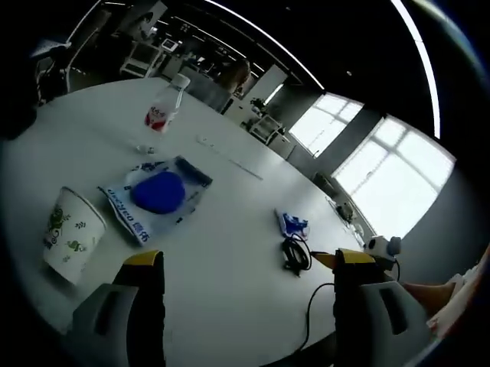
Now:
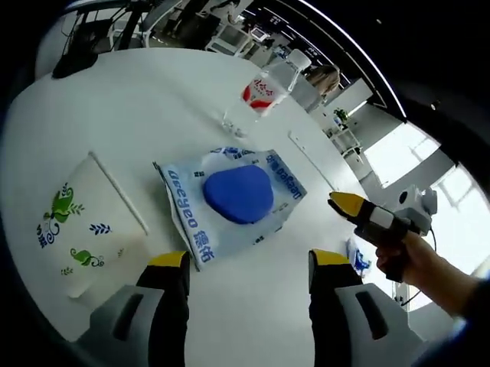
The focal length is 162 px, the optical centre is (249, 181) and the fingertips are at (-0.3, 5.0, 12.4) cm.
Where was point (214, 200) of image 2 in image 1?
[142, 202]
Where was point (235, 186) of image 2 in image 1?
[155, 189]
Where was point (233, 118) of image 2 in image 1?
[143, 140]
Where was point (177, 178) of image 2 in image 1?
[114, 193]
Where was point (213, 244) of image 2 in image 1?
[147, 229]
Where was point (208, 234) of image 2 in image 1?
[142, 223]
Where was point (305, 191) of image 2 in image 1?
[210, 179]
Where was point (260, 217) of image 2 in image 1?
[178, 206]
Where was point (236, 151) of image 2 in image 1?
[150, 165]
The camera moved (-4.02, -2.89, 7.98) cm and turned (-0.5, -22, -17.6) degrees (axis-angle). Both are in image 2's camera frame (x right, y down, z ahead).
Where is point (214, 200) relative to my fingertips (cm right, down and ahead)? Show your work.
In image 1: (142, 202)
Lens distortion: too large to triangulate
Depth ≈ 16.7 cm
Right of the camera = (x - centre x) * depth / focal length = (214 - 249) * 16.7 / 162 = -3.6 cm
Down from the camera = (y - centre y) * depth / focal length = (200 - 181) * 16.7 / 162 = 2.0 cm
Offset = (right, down, depth) - fingertips = (-3.6, 2.0, 16.7) - (-0.3, 5.0, 12.4) = (-3.3, -3.0, 4.3) cm
Between the fingers? no
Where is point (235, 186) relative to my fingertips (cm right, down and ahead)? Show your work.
In image 1: (155, 189)
Lens distortion: too large to triangulate
Depth ≈ 19.7 cm
Right of the camera = (x - centre x) * depth / focal length = (235 - 249) * 19.7 / 162 = -1.7 cm
Down from the camera = (y - centre y) * depth / focal length = (186 - 181) * 19.7 / 162 = 0.6 cm
Offset = (right, down, depth) - fingertips = (-1.7, 0.6, 19.7) - (-0.3, 5.0, 12.4) = (-1.4, -4.4, 7.3) cm
Between the fingers? no
